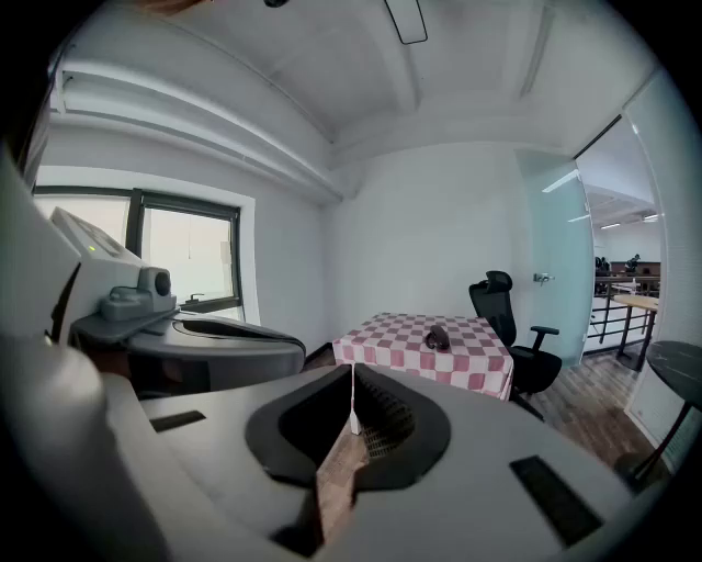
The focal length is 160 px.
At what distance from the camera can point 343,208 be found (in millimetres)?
1959

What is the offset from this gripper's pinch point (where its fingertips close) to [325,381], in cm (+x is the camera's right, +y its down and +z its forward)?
(-0.7, 0.0, -2.7)

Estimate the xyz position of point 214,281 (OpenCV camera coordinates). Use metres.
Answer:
(-1.213, -0.002, 1.216)

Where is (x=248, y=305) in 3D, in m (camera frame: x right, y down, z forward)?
(-0.939, 0.217, 1.351)

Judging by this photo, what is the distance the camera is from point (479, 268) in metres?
1.41

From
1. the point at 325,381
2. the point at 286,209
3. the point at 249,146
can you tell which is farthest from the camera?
the point at 286,209

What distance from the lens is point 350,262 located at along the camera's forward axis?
78.61 inches

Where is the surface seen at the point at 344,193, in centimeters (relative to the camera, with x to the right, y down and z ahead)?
(-8.8, -104.2, 183.0)

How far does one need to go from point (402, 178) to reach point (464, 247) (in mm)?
999

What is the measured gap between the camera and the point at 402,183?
1635mm

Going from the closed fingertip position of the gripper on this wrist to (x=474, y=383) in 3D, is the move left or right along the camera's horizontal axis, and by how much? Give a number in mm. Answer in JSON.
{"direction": "right", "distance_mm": 514}

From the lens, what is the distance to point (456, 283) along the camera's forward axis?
1518 millimetres

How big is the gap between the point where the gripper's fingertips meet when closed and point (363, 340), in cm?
75.3

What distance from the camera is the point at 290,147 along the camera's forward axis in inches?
41.96

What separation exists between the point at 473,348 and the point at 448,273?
1.10 meters

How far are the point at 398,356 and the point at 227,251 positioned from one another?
161.0 centimetres

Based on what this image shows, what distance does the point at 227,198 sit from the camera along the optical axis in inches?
43.76

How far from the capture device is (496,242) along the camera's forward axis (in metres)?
1.30

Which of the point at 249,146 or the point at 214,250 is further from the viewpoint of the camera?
the point at 214,250

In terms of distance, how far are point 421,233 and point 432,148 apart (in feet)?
3.28

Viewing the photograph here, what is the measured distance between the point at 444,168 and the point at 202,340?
211.4cm

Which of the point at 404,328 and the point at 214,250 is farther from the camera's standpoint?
the point at 214,250

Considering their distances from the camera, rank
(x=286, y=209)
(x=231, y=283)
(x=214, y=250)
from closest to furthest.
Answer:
1. (x=214, y=250)
2. (x=231, y=283)
3. (x=286, y=209)

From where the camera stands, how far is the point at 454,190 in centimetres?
141.8

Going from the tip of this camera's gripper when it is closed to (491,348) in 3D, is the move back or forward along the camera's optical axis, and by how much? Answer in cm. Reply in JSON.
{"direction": "forward", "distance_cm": 46.5}

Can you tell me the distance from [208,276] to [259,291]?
1.579 feet
